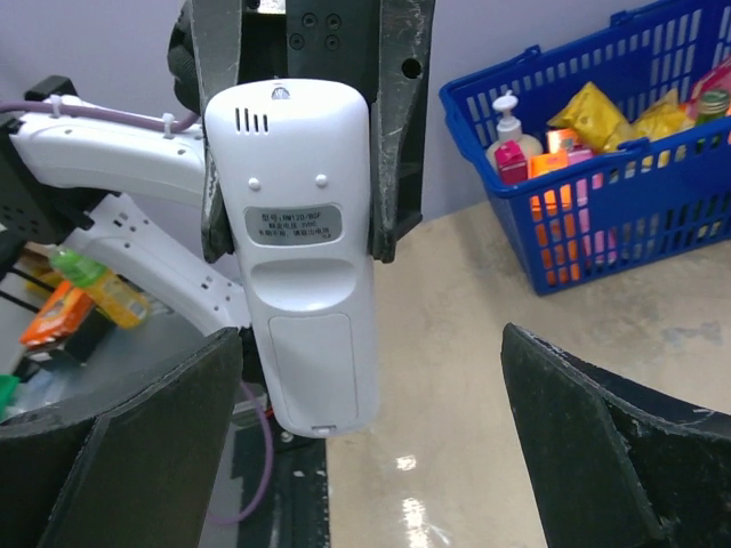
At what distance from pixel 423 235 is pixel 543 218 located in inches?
11.64

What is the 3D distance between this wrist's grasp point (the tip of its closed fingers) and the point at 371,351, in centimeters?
1.9

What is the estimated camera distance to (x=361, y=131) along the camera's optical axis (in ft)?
0.414

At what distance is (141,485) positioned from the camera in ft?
0.280

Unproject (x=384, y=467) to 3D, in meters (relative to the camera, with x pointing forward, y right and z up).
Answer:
(0.506, 0.011, -0.211)

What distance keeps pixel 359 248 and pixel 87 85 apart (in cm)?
68.7

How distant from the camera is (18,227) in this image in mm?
399

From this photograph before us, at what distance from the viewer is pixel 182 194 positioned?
0.349 meters

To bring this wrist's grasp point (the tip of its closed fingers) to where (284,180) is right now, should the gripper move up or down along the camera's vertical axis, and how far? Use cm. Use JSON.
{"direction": "up", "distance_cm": 4.5}

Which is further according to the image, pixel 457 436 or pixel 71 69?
pixel 71 69

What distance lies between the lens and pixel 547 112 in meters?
0.660

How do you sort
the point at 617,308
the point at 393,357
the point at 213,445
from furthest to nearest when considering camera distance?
the point at 393,357 → the point at 617,308 → the point at 213,445

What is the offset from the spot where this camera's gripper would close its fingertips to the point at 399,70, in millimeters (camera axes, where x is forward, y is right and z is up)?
(17, 11, 96)

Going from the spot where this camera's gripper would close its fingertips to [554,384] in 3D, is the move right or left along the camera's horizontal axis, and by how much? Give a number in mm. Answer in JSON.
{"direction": "right", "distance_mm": 43}

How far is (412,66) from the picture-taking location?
0.556ft

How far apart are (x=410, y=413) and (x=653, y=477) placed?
1.607 ft

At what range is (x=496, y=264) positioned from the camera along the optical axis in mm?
655

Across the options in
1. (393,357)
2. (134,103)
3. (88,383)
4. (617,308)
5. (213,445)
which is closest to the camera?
(213,445)

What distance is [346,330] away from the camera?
155 mm

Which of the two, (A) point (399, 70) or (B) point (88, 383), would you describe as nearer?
(A) point (399, 70)

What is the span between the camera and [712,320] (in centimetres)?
48.8

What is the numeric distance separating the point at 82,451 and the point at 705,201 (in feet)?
1.953

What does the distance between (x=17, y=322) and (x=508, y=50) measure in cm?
276.0

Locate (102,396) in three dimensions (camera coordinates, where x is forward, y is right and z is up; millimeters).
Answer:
(86, -53, -23)

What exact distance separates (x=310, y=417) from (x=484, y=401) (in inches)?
15.11

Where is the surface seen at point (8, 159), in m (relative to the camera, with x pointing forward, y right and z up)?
(0.340, -0.280, 0.093)

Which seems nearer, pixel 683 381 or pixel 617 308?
pixel 683 381
